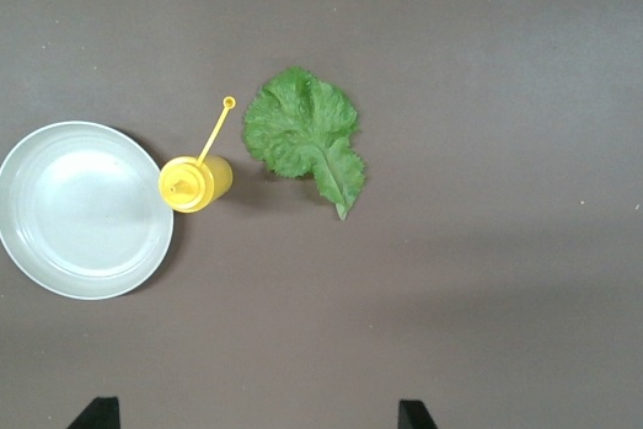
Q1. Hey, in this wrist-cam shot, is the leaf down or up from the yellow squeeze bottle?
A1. up

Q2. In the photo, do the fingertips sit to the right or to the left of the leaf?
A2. left

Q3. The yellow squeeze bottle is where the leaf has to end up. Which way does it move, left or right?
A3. left

